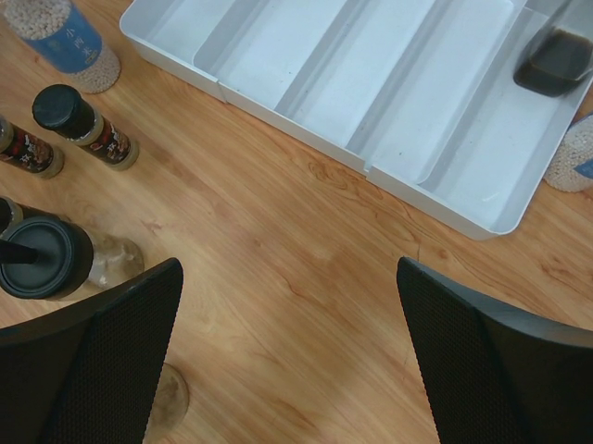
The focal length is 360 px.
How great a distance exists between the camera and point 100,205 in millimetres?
381

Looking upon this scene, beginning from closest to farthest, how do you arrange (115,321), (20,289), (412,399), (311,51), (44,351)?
(44,351) < (115,321) < (20,289) < (412,399) < (311,51)

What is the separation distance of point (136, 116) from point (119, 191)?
89mm

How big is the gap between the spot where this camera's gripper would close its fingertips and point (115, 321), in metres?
0.07

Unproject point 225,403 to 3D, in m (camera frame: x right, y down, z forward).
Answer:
(-0.062, 0.172, 0.333)

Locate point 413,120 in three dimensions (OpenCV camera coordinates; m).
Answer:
(0.127, -0.104, 0.373)

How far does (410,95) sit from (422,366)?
32.5 centimetres

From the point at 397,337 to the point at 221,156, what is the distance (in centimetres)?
25.4

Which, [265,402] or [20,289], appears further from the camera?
[265,402]

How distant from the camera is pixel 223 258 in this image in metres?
0.36

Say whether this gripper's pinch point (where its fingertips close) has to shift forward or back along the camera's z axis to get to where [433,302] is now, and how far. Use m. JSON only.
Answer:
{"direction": "back", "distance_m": 0.035}

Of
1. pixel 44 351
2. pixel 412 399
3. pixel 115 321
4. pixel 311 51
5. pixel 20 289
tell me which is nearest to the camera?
pixel 44 351

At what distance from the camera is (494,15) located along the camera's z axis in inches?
15.44

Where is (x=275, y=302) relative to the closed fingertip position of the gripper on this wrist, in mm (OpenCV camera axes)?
(-15, 59, 200)

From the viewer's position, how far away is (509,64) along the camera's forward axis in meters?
0.38

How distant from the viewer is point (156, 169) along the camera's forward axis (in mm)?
385

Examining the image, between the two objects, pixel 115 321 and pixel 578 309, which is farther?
pixel 578 309

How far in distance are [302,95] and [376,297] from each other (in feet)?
0.73

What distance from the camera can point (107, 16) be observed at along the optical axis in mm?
430

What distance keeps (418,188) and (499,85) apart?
6.61 inches

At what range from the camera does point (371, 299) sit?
1.129 ft

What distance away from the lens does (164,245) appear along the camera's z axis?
36.8 cm

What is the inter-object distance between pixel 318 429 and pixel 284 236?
0.595 ft

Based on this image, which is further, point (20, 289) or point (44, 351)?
point (20, 289)

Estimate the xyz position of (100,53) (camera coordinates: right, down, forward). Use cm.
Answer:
(-20.2, -17.6, 37.4)

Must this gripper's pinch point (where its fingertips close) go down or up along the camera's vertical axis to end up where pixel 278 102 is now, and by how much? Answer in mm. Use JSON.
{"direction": "up", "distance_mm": 139}

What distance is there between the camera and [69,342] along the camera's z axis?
0.243 ft
